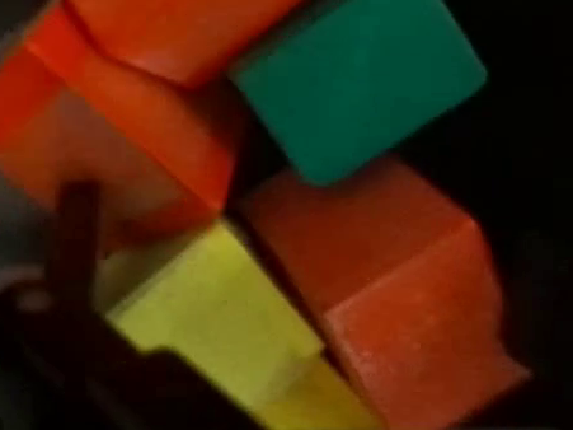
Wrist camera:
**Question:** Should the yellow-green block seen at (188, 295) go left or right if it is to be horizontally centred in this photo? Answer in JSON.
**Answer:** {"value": "right"}

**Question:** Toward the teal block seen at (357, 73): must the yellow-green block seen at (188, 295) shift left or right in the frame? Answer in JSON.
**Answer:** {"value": "right"}

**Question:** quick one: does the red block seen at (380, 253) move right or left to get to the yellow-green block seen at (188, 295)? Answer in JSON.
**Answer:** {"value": "left"}

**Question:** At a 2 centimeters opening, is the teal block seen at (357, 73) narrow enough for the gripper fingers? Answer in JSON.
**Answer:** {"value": false}

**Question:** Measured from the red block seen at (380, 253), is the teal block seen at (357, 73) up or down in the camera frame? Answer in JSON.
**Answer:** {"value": "up"}

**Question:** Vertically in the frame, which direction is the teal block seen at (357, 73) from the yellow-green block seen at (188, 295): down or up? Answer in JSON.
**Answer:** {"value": "up"}

